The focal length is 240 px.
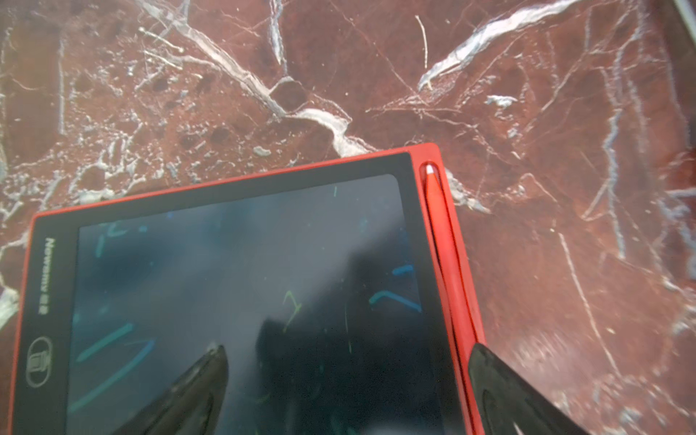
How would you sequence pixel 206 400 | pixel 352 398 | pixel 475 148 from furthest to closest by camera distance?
pixel 475 148
pixel 352 398
pixel 206 400

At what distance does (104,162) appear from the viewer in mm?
142

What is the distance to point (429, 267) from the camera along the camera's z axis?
11.6cm

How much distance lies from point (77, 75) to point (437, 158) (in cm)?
22.7

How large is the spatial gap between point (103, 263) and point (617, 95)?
28.4 centimetres

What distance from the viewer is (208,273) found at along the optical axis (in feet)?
0.403

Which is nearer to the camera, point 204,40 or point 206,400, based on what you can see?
point 206,400

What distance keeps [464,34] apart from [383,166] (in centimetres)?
9.1

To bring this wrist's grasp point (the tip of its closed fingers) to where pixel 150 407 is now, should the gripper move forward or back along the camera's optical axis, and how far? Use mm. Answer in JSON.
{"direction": "back", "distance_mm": 30}

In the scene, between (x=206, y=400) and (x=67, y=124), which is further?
(x=67, y=124)

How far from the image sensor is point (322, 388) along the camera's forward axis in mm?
110

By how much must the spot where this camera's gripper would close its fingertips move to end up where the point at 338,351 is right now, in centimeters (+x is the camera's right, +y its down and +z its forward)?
(-0.4, 0.8, 1.7)

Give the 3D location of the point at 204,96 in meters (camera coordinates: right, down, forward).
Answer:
(-0.085, -0.067, 0.146)

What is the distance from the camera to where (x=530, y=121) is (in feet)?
0.426

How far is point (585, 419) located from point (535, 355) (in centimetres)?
2.9

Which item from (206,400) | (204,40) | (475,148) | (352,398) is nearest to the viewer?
(206,400)

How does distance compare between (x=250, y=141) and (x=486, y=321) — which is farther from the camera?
(x=250, y=141)

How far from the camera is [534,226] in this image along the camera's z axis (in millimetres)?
120

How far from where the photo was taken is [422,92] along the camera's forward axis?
0.137 meters

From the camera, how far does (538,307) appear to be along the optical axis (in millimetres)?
113

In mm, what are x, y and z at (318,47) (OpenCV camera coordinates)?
(-17, -95, 147)

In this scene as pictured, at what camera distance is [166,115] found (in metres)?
0.145

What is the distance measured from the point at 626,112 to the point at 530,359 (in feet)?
0.425

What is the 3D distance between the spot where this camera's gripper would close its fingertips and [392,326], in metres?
0.027

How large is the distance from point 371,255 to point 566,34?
0.530 feet

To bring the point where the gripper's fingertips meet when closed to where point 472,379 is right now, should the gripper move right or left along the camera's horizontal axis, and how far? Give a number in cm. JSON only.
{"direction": "right", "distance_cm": 4.7}

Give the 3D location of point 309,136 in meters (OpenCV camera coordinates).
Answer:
(-0.021, -0.042, 0.136)
